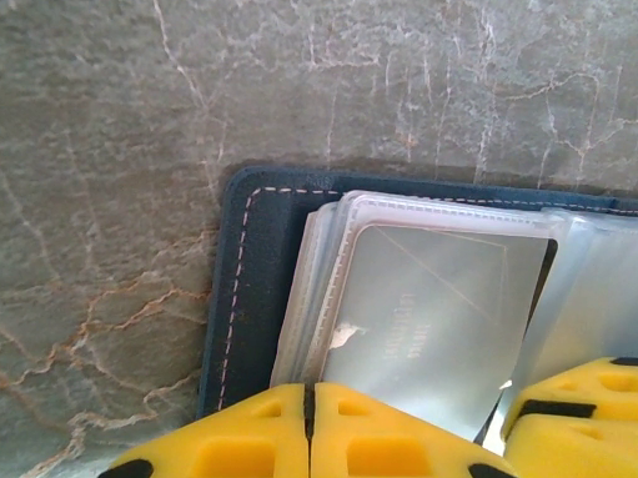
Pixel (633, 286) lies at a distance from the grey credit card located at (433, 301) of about 66 mm.
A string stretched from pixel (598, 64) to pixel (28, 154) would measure 115 mm.
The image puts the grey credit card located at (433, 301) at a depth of 98 mm.
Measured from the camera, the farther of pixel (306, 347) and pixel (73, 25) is pixel (306, 347).
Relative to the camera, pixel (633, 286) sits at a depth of 129 mm.
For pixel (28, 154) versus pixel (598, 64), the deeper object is pixel (598, 64).
